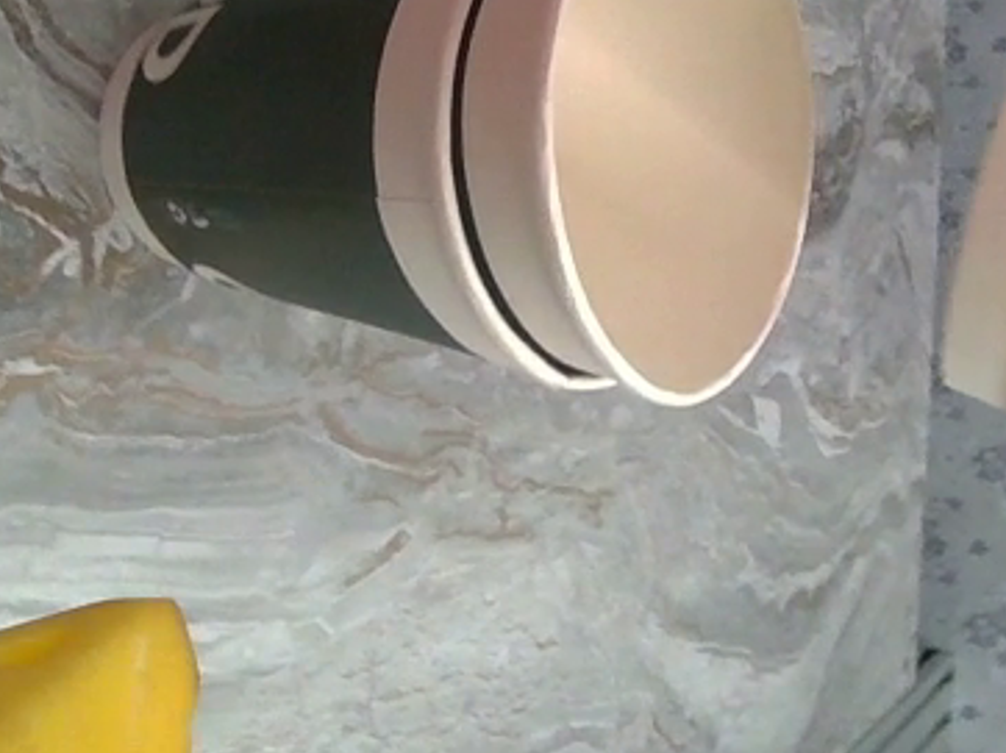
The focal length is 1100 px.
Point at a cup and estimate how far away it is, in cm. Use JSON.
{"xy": [512, 137], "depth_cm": 14.9}
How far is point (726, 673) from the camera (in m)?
0.475
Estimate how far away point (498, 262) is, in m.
0.160
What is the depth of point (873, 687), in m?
0.633
